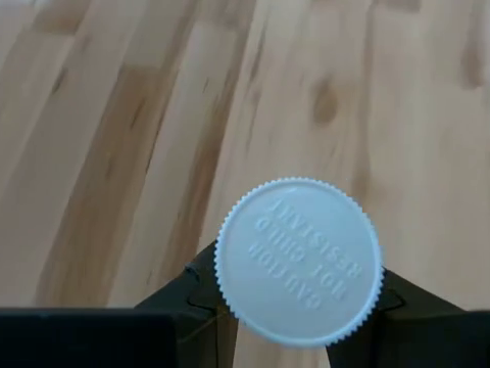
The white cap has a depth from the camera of 6.1 cm.
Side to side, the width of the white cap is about 3.0 cm.
